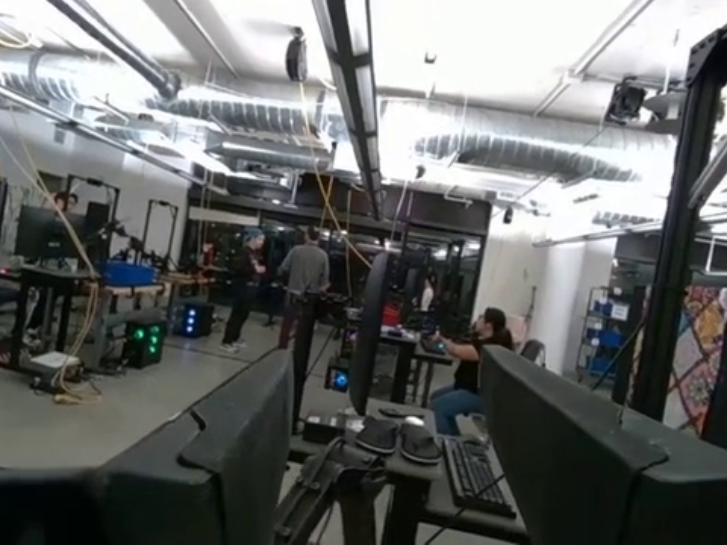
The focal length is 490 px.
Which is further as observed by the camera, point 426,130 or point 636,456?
point 426,130

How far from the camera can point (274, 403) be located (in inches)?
3.20

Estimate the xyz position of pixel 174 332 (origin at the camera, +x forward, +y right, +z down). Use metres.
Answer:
(5.771, -2.273, 0.719)

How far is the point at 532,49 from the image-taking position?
3.438 m

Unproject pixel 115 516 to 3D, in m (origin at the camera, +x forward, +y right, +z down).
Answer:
(0.034, -0.018, 0.018)

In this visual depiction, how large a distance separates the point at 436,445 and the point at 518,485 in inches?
55.26

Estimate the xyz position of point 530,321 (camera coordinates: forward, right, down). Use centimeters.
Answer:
(551.0, 184.0, 54.5)

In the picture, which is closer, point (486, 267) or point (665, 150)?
point (665, 150)

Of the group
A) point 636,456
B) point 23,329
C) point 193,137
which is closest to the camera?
point 636,456

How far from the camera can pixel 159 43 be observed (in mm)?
4049

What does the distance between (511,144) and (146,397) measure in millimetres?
3779

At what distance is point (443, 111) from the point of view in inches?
172.32

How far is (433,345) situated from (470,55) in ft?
7.112

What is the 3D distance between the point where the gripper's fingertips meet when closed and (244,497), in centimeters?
4.9

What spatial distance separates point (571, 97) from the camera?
400.6 cm

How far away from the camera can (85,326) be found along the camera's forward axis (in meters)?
4.135

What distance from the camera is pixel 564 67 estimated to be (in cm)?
359.7

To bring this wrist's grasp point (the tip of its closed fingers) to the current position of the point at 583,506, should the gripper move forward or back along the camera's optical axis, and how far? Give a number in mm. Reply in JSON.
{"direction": "back", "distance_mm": 39}

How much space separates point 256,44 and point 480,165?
225.3 cm

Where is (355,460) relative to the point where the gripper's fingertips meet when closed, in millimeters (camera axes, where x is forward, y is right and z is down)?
(560, -17, 239)

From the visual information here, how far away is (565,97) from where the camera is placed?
4.023 metres

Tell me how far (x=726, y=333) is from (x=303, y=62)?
3.493 m

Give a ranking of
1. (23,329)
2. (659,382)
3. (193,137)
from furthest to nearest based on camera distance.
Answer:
(193,137), (23,329), (659,382)

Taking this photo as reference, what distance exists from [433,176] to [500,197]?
0.790 metres

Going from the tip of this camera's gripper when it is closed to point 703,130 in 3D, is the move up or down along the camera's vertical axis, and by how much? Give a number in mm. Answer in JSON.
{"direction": "up", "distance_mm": 223}

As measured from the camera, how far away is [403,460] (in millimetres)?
1301
